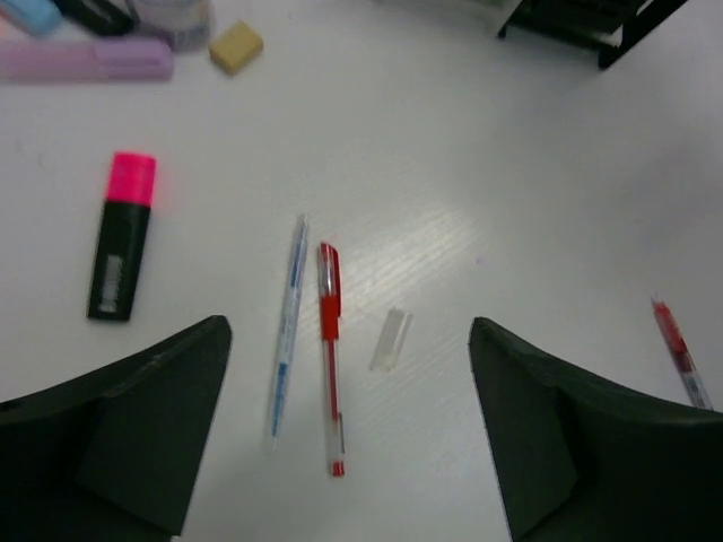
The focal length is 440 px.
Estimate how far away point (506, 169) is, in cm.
34.8
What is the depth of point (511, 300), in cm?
32.6
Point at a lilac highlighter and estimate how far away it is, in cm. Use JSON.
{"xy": [133, 59], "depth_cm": 28.6}
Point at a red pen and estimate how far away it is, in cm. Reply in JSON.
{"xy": [330, 277], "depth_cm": 29.4}
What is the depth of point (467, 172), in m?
0.340
